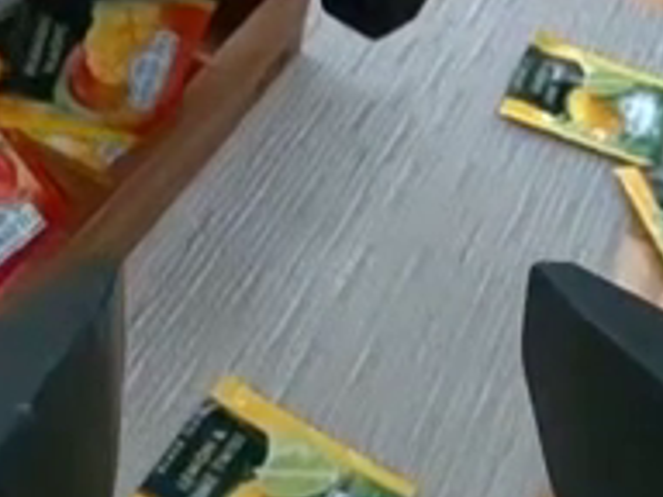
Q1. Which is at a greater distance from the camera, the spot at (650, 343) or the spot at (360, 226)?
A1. the spot at (360, 226)

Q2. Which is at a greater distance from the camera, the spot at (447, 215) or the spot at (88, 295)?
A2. the spot at (447, 215)

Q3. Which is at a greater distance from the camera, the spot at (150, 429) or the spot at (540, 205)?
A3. the spot at (540, 205)

